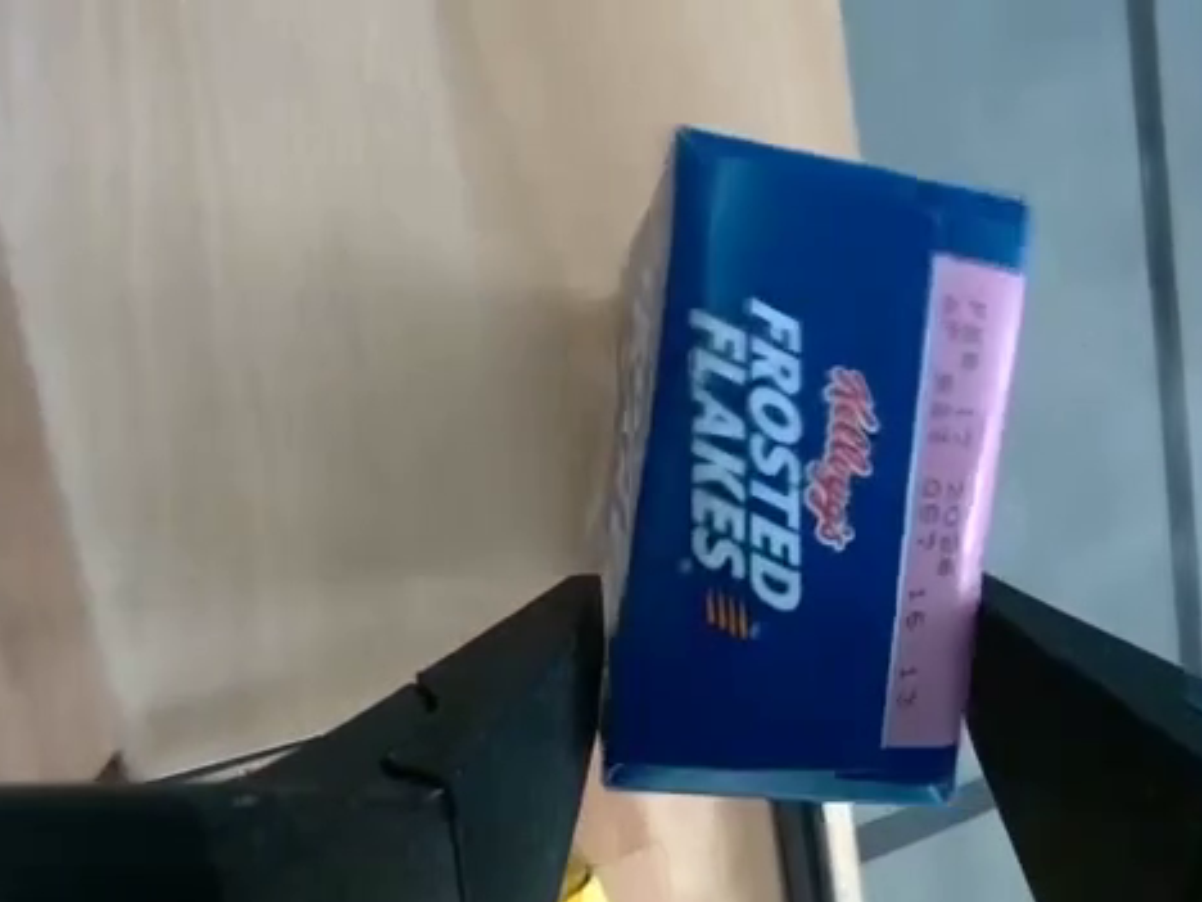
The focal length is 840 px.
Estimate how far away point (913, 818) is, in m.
1.466
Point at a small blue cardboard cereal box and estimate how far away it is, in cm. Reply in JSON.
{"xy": [825, 271], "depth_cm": 8.8}
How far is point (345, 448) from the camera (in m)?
0.185
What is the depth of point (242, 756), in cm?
18.1
